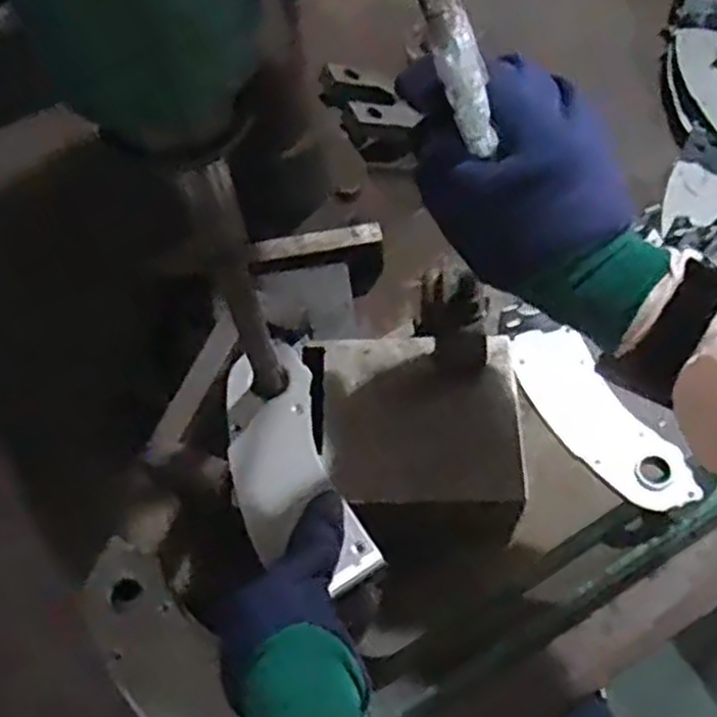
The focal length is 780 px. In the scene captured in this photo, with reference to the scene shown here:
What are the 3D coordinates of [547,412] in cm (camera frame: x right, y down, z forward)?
(14.2, 4.0, 58.4)

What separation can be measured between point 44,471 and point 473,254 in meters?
0.449

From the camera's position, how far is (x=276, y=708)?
1.228 feet

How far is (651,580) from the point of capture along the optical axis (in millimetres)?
596

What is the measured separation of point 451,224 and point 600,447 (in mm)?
261

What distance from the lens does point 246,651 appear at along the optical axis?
39.7 cm

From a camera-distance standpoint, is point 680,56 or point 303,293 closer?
point 303,293

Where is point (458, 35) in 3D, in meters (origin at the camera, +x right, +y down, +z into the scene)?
(0.041, -0.132, 0.318)

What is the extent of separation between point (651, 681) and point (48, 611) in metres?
1.015

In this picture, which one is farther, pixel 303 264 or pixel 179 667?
pixel 303 264

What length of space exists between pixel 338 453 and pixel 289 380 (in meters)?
0.061

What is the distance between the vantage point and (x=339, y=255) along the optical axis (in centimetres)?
61.5

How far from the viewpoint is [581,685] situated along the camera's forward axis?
57.6 cm

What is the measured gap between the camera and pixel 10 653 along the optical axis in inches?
22.44

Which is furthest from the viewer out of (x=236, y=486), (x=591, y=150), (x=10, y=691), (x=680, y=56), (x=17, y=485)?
(x=680, y=56)

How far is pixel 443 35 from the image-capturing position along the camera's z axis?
31.6 cm

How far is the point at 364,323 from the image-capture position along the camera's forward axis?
25.18 inches

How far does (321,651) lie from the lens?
39.6cm

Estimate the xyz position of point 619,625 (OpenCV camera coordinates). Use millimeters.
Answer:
(193, 198, 579)

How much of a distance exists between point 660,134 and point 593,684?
542 millimetres

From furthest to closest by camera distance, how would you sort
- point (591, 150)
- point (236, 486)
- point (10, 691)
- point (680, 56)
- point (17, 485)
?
1. point (680, 56)
2. point (17, 485)
3. point (10, 691)
4. point (236, 486)
5. point (591, 150)

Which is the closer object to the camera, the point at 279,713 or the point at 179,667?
the point at 279,713

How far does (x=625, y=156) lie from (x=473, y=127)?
47.9 centimetres
